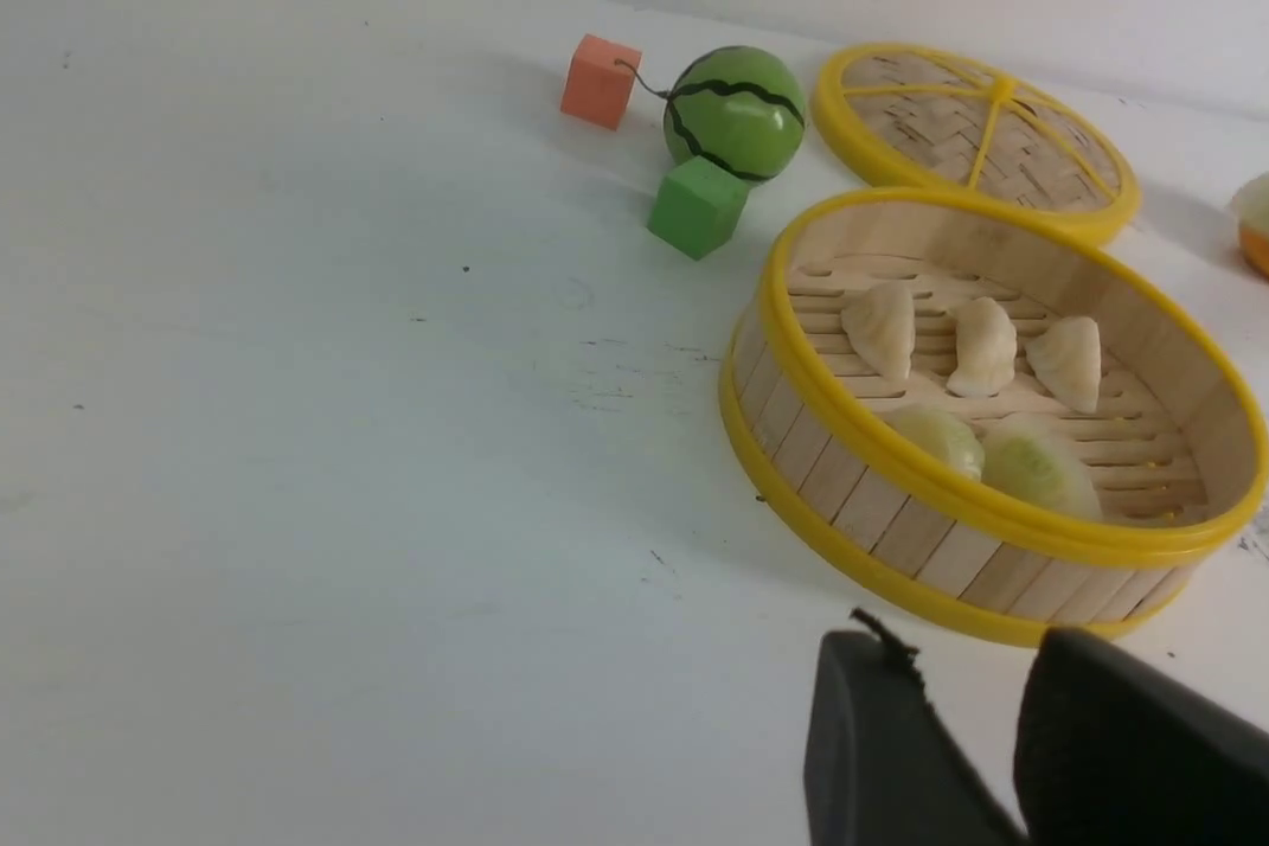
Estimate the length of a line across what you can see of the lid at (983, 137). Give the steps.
True size ≈ 21.2 cm
Edges: (817, 93), (1134, 178)
Size in the image = √((1134 - 817)² + (178 - 93)²) = 328 px
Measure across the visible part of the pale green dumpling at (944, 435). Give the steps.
True size ≈ 3.9 cm
Edges: (901, 408), (983, 460)
Size in the image = √((983 - 901)² + (460 - 408)²) = 97 px
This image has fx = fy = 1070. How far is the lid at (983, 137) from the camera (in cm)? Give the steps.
Distance from the camera = focal length · true size / size in the image = 1070 · 21.2 / 328 = 69.2 cm
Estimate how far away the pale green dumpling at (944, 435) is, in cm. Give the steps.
Distance from the camera = focal length · true size / size in the image = 1070 · 3.9 / 97 = 43.0 cm
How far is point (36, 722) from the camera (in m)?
0.319
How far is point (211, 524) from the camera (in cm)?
38.2
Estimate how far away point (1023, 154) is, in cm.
67.5
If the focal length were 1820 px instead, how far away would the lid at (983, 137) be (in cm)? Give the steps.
Distance from the camera = focal length · true size / size in the image = 1820 · 21.2 / 328 = 117.6 cm
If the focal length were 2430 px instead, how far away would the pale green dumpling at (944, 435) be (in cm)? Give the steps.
Distance from the camera = focal length · true size / size in the image = 2430 · 3.9 / 97 = 97.7 cm
